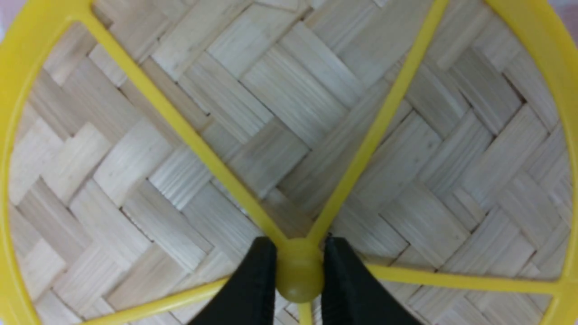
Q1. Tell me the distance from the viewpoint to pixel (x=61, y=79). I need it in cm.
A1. Around 12.8 centimeters.

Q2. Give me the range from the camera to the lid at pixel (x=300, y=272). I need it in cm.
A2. Around 11.0 centimeters.

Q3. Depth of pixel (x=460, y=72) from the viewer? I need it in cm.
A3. Around 12.8 centimeters.

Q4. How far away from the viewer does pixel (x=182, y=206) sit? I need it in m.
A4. Around 0.129 meters.

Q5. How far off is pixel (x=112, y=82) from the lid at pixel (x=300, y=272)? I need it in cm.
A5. Around 8.1 centimeters.

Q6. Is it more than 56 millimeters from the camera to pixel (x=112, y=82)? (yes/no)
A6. Yes.

